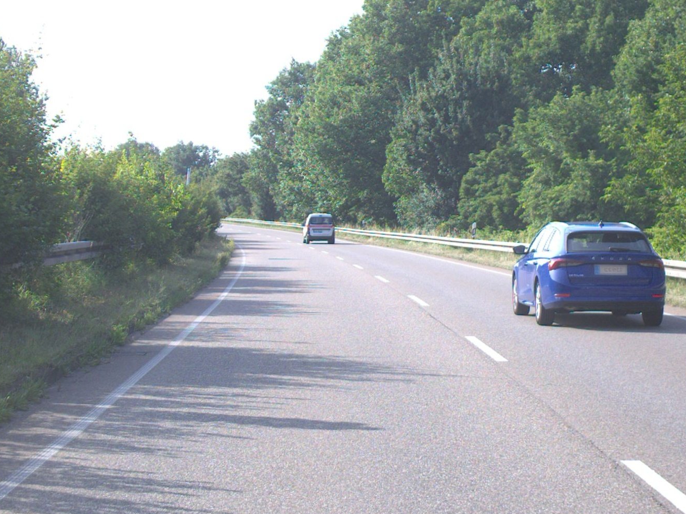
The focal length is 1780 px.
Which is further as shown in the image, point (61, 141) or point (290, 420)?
point (61, 141)

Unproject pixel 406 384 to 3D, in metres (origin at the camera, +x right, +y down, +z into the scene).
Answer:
(0.57, 1.15, 16.11)

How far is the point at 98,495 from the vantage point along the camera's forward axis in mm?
9752

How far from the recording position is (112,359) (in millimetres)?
18352

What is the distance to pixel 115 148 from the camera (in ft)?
108

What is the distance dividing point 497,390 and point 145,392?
3053 millimetres

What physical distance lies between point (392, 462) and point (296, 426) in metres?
1.89

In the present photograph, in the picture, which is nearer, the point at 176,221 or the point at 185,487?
the point at 185,487

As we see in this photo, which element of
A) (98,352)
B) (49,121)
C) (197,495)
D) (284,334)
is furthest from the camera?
(284,334)

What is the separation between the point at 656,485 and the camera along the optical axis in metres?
10.1

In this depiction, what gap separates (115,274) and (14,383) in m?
14.7

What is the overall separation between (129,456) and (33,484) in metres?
1.22

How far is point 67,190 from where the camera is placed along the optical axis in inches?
792

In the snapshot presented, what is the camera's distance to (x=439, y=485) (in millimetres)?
10155

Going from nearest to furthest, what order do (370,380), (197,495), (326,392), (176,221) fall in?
(197,495)
(326,392)
(370,380)
(176,221)

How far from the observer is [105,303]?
24.1m

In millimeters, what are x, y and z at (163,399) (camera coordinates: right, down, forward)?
(-1480, 1169, 14682)

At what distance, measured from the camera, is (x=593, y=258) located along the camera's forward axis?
2307 cm

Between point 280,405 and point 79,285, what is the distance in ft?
35.4

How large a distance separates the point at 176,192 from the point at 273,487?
2874cm

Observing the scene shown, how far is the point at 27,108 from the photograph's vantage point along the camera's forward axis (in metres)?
19.8

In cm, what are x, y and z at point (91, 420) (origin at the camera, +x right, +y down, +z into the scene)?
(-185, 120, 1315)

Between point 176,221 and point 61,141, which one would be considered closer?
point 61,141
